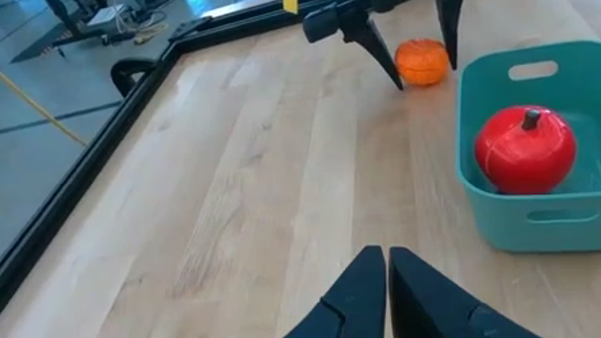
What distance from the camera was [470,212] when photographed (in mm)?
281

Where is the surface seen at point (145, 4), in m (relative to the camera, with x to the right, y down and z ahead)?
(-1.237, -1.324, 3.770)

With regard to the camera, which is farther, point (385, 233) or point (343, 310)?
point (385, 233)

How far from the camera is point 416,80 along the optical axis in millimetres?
408

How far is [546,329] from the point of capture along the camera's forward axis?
8.20 inches

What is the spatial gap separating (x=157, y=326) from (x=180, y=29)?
0.548 meters

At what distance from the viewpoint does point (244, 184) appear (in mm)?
396

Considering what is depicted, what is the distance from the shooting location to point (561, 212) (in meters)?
0.242

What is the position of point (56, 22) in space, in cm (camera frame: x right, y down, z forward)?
(-217.2, -131.0, 425.3)

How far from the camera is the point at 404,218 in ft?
0.982

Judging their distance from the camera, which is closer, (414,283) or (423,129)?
(414,283)

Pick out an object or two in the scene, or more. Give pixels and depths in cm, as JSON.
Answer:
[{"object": "red roundish fruit", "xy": [527, 149], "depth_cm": 23.8}]

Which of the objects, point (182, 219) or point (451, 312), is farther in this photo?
point (182, 219)

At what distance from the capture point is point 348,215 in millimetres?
321

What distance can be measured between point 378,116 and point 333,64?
0.133m

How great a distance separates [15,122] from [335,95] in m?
3.163

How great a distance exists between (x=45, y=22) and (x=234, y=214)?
4759 millimetres

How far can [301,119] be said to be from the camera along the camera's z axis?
1.461ft
